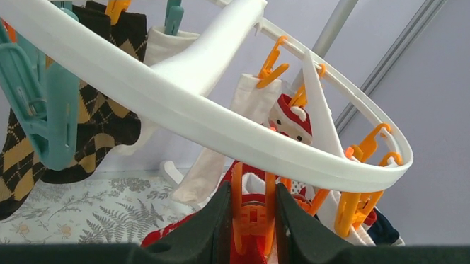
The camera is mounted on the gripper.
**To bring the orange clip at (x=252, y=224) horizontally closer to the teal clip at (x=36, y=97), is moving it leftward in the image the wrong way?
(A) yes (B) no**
B

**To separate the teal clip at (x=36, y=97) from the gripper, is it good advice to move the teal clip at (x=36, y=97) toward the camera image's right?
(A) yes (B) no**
B

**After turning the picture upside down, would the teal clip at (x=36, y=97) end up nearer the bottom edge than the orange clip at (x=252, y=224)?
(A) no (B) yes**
B

